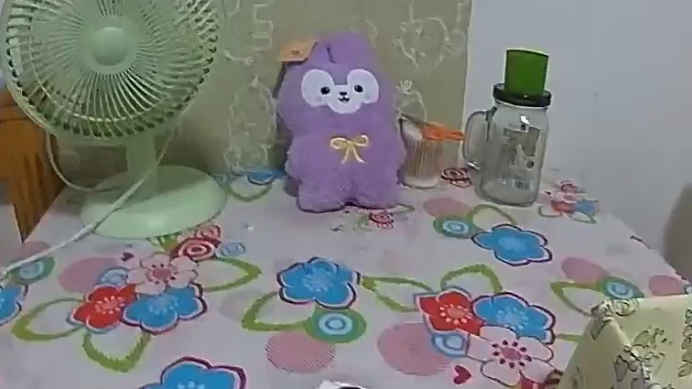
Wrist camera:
1. If you slide a sheet of paper down over the printed photo from its top edge, which of the green fan at (110, 18) or the purple plush toy at (339, 109) gets hidden first? Return JSON.
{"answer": "the green fan"}
2. If a banner gradually covered the image from the top down, which of the green fan at (110, 18) or the purple plush toy at (339, 109) would be hidden first? Return JSON.
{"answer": "the green fan"}
3. Which way should the wrist shift in the image, left or right, to go from hovering above the purple plush toy at (339, 109) to hovering above the green fan at (110, 18)? Return JSON.
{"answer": "left"}
4. Suppose a tracker confused the two and placed the green fan at (110, 18) at the purple plush toy at (339, 109)'s location. In the image, is its error toward the left or right? Return JSON.
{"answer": "right"}
